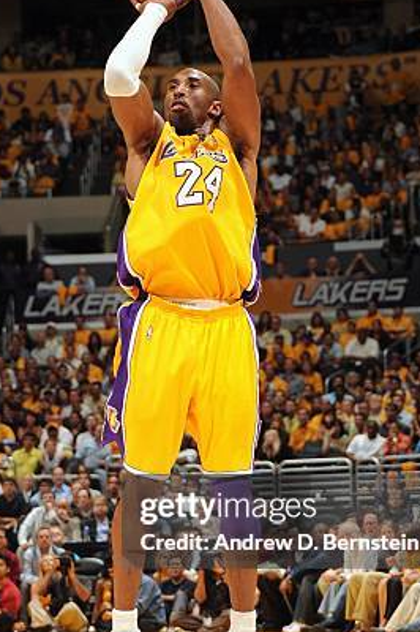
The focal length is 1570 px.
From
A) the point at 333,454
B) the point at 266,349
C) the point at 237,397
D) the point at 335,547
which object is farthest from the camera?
the point at 266,349

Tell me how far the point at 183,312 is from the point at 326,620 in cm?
886

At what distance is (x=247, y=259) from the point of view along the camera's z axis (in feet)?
19.3

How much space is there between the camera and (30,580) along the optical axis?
14.9m

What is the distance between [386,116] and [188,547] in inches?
583

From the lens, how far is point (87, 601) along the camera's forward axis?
15.0m

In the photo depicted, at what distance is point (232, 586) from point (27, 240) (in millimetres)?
21867

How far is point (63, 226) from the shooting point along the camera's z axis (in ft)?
89.3

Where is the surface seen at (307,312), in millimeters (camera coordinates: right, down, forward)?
(1405, -57, 22773)

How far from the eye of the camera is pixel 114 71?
570cm

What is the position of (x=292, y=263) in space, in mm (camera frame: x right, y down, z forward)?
(1238, -790, 23543)

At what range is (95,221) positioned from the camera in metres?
27.4

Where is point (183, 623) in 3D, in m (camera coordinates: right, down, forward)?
(-0.25, 2.91, 14.85)

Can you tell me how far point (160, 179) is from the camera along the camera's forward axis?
5.89 m

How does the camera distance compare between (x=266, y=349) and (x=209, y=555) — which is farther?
(x=266, y=349)

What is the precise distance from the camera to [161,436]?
228 inches

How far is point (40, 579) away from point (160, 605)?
1.17 m

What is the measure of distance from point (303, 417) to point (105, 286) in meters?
6.85

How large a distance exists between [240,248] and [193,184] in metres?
0.30

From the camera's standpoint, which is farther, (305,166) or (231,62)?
(305,166)

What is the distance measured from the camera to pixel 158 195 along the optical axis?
585cm

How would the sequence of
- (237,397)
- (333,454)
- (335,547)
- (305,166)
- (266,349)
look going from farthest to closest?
(305,166)
(266,349)
(333,454)
(335,547)
(237,397)
